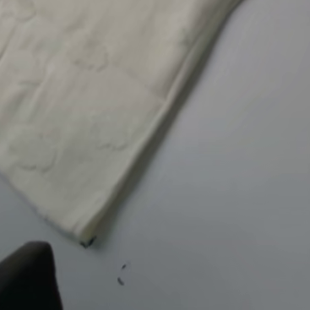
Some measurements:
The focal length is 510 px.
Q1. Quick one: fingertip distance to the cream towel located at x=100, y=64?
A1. 27.6 centimeters

